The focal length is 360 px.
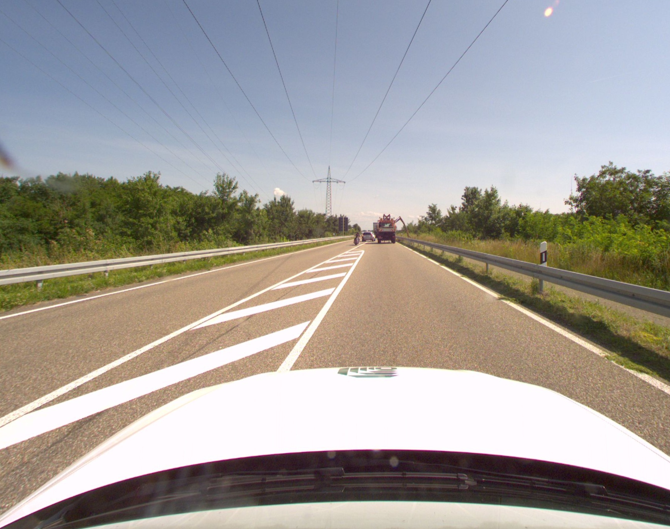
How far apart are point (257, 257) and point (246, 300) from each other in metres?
13.5

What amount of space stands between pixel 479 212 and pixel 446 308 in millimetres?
33331

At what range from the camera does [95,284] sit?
10209mm

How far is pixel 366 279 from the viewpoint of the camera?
1145 centimetres

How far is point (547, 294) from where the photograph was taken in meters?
7.68

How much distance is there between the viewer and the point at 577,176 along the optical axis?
25960 millimetres

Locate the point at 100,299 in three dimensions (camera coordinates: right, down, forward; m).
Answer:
(-5.50, 0.76, 9.15)

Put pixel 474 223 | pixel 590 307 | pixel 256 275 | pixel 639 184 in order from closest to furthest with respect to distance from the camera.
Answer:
pixel 590 307, pixel 256 275, pixel 639 184, pixel 474 223

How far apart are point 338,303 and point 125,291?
6.07 meters

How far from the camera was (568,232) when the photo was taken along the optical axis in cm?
1658

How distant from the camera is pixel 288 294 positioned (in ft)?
30.1

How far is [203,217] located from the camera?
28138 millimetres

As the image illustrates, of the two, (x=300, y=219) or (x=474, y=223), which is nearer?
(x=474, y=223)

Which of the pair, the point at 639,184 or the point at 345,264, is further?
the point at 639,184

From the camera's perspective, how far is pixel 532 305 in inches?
273

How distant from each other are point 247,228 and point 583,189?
2928cm

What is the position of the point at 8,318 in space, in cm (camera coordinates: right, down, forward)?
(-591, 92, 721)

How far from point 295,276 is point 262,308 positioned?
5.10 metres

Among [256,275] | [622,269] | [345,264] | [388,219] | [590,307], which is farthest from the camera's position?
[388,219]

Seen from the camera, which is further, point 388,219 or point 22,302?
point 388,219

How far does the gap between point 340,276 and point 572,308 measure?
7.33m

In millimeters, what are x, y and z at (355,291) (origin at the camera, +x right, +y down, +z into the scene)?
(549, 659, 9360)

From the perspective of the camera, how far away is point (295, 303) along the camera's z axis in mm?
7875
